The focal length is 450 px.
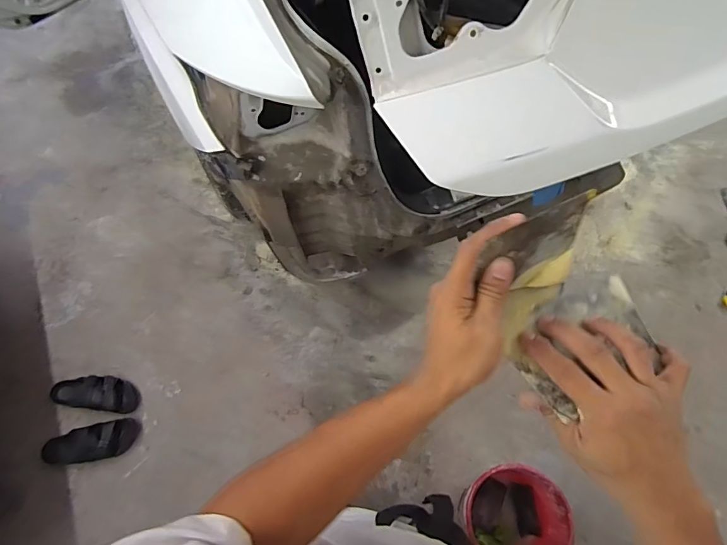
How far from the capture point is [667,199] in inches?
72.36

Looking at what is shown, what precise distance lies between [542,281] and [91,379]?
171.2 centimetres

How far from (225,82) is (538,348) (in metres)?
0.681

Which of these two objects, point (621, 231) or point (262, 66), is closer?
point (262, 66)

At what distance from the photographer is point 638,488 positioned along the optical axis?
0.335 meters

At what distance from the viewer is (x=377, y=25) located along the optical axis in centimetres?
54.0

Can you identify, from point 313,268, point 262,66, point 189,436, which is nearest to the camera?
point 262,66

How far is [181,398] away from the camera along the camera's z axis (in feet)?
5.239

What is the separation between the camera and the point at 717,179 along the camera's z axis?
1.837 meters

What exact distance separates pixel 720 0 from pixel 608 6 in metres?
0.155

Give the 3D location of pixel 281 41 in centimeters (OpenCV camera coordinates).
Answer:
(-12.0, -33.7, 65.7)

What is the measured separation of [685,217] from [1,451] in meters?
2.602

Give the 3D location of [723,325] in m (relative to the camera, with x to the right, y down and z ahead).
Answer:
(1.268, 0.188, 1.587)

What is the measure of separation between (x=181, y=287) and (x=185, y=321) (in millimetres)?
139

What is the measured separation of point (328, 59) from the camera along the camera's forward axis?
69.6 centimetres

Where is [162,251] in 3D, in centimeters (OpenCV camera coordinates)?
(-81.1, -8.5, 181.7)

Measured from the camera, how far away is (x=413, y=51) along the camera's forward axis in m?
0.578

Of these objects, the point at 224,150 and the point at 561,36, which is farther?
the point at 224,150

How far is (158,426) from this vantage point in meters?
1.568

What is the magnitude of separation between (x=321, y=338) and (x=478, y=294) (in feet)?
4.430

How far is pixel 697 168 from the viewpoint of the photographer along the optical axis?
73.54 inches

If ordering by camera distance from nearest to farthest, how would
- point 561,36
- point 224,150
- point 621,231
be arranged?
point 561,36, point 224,150, point 621,231
